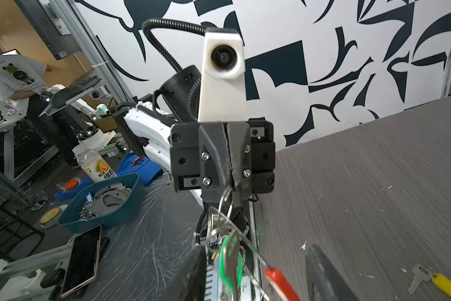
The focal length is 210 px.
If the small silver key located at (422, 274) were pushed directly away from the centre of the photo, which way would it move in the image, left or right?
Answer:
right
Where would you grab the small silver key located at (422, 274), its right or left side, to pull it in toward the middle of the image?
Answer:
left
